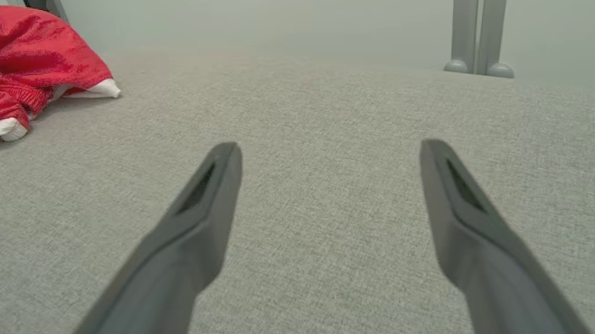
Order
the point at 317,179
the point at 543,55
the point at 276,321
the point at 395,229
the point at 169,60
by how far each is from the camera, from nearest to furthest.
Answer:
the point at 276,321
the point at 395,229
the point at 317,179
the point at 169,60
the point at 543,55

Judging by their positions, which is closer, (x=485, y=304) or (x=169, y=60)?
(x=485, y=304)

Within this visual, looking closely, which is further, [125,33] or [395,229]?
[125,33]

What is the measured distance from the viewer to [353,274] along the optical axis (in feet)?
0.78

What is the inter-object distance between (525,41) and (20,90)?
659 millimetres

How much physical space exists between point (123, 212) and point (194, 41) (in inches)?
28.85

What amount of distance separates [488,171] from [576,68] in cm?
48.0

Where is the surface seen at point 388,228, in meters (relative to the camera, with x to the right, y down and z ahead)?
(0.052, 0.035, 0.256)

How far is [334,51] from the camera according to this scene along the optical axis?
0.82 metres

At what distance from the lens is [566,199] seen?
254 mm

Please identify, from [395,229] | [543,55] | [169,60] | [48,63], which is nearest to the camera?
[395,229]

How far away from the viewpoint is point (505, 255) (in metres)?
0.08

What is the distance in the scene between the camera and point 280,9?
2.691ft

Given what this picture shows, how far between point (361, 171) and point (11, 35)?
362 millimetres

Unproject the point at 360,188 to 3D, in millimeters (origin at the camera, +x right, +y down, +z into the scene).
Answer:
(40, 13, 286)

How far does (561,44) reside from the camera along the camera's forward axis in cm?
62.3

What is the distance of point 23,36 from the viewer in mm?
428

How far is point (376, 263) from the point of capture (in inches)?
9.44

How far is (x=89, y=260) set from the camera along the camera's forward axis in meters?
0.28

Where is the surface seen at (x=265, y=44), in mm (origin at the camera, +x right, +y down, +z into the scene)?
(-64, -246, 882)

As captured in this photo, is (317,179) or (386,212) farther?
(317,179)

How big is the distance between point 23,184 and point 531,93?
41.6 cm

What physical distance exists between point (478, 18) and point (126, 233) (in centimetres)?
60.2
